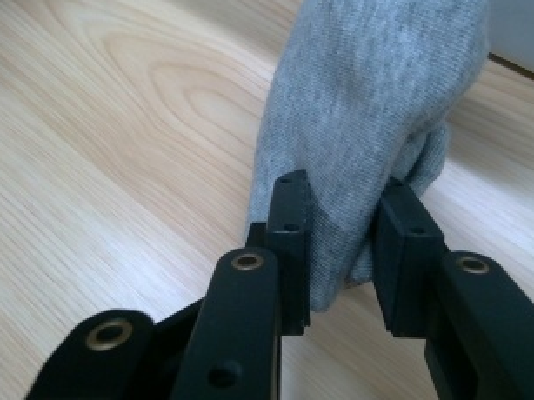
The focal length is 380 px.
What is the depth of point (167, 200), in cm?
14.1
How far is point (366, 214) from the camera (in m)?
0.086
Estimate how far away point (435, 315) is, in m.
0.071
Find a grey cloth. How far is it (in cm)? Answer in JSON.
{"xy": [385, 53], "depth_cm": 7.3}
